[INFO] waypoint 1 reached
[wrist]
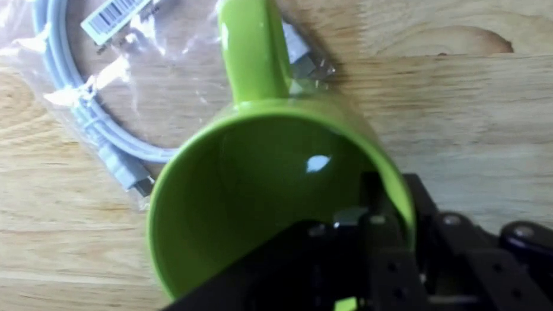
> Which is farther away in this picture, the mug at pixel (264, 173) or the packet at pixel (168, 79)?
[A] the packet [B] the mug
A
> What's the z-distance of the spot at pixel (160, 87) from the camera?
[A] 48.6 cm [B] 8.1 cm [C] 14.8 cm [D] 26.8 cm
D
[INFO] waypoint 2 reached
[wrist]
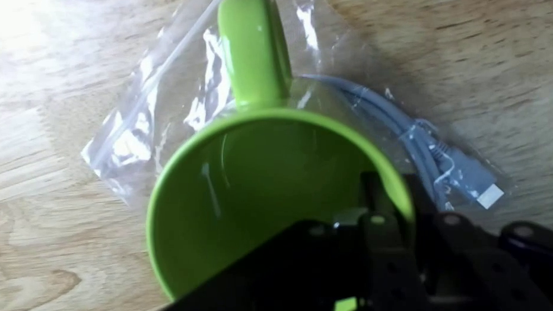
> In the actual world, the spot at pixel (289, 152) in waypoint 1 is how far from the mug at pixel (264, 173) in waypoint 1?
1.7 cm
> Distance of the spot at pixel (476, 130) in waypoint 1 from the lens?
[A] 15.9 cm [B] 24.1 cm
B
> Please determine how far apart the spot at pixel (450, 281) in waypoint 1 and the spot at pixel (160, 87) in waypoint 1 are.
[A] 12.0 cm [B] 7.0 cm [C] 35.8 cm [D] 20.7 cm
D
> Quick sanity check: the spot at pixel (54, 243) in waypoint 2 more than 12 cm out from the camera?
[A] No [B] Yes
B
